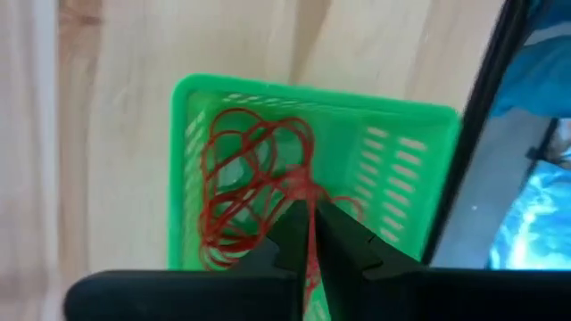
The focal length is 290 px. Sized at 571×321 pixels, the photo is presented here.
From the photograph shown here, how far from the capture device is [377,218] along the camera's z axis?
6.24 inches

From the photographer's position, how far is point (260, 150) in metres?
0.16

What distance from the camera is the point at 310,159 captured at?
0.546 ft

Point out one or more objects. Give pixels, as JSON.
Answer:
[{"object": "green square plastic mesh basket", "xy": [406, 191]}, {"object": "tangled thin reddish-brown rubber bands", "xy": [251, 182]}]

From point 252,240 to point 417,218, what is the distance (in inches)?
3.48

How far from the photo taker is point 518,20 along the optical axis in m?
0.18

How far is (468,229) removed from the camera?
1.45m

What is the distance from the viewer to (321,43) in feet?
0.49

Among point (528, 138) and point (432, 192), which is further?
point (528, 138)

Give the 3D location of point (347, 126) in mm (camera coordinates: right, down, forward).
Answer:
(35, -21, 166)

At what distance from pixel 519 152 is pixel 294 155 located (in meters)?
1.65

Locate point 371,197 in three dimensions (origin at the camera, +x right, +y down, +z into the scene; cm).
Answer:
(4.7, 1.9, 16.2)

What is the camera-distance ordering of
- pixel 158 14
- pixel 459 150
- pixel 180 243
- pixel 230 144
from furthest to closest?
pixel 459 150, pixel 230 144, pixel 158 14, pixel 180 243

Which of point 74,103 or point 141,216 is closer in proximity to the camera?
point 74,103

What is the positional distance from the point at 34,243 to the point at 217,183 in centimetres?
9.4

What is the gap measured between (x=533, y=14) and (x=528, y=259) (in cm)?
175.8

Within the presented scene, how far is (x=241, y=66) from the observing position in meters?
0.14

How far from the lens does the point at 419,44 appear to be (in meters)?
0.17
